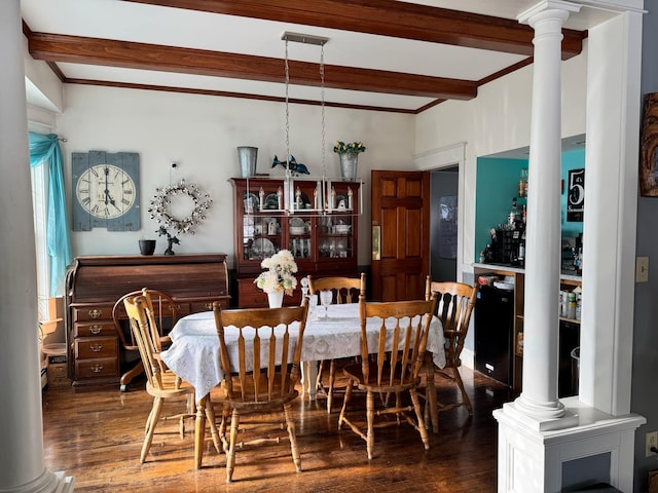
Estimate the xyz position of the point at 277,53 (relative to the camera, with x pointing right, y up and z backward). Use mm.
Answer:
(-417, 1549, -3768)

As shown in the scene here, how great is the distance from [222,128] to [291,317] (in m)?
3.01

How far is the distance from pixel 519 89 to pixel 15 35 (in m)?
3.67

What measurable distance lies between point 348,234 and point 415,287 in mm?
1002

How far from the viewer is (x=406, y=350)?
2838mm

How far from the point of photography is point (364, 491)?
8.05ft

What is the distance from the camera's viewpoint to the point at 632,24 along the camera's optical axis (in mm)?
2084

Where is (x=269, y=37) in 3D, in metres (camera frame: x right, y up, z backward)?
(-0.43, 1.53, -3.43)

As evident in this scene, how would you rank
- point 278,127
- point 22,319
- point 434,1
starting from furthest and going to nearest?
1. point 278,127
2. point 434,1
3. point 22,319

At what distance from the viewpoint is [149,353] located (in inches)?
107

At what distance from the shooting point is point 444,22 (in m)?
3.00

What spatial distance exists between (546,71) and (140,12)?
2.50m

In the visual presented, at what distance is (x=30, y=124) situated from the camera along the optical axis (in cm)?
406

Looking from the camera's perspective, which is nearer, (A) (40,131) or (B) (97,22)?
(B) (97,22)

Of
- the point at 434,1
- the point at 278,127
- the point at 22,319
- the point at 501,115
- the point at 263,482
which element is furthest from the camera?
the point at 278,127

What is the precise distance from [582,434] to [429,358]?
1209 millimetres

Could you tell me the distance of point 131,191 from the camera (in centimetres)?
462

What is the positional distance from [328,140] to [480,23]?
242 cm

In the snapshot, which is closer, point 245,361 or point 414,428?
point 245,361

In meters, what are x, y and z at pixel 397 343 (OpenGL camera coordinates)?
(0.41, -0.58, -2.79)

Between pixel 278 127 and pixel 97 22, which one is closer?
pixel 97 22

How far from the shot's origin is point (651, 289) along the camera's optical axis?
7.18 feet

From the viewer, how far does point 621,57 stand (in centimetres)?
209
